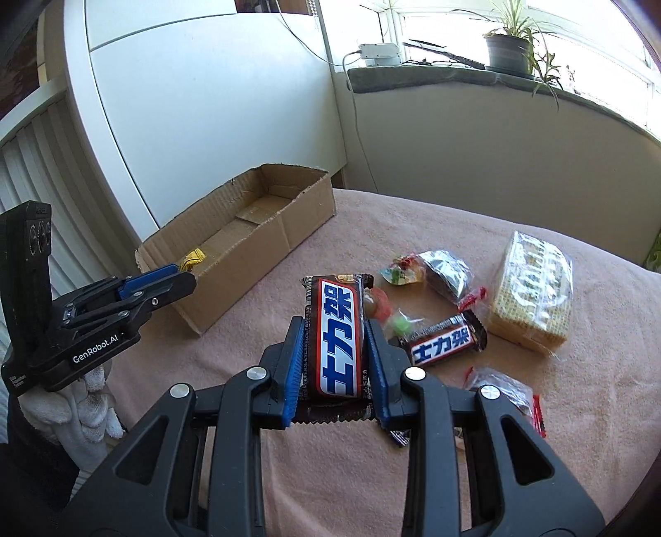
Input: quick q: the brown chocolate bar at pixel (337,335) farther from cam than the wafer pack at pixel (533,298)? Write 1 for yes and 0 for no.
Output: 0
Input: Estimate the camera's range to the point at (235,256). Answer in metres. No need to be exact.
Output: I'd estimate 0.24m.
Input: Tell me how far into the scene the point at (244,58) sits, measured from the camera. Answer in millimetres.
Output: Around 372mm.
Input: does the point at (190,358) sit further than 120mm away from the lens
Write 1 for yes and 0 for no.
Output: 1
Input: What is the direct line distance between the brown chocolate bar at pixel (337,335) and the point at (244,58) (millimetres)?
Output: That's roughly 548mm.
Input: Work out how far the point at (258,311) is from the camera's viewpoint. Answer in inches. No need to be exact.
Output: Roughly 10in.
